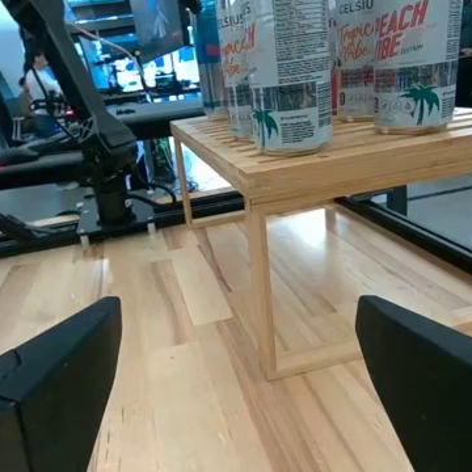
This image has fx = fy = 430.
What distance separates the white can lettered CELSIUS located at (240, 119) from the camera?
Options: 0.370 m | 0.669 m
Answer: 0.370 m
